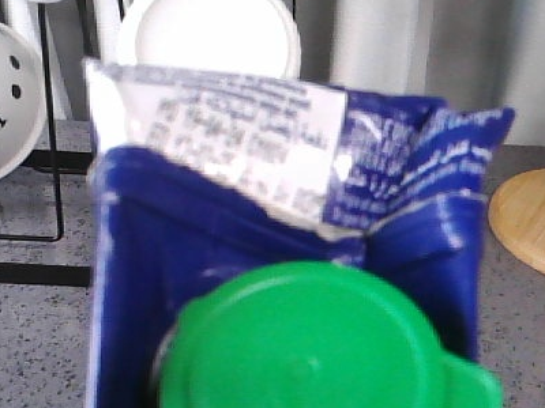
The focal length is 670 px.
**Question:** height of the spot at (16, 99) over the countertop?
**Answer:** Approx. 117 millimetres.

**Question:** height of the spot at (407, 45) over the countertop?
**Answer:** Approx. 79 millimetres.

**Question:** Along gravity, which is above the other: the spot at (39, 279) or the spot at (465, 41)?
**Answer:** The spot at (465, 41).

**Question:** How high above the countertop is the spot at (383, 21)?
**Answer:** Approx. 98 millimetres.

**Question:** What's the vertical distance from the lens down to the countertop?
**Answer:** Approx. 251 millimetres.

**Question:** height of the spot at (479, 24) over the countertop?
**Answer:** Approx. 93 millimetres.

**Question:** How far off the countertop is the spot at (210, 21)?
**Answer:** Approx. 159 millimetres.

